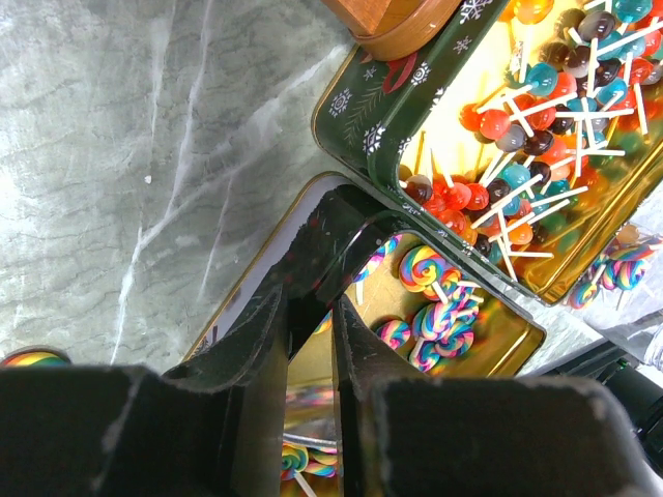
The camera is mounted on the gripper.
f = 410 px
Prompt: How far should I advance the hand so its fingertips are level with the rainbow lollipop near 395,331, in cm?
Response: 3.7 cm along the approach axis.

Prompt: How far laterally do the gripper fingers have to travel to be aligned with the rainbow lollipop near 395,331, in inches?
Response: Approximately 1.8 in right.

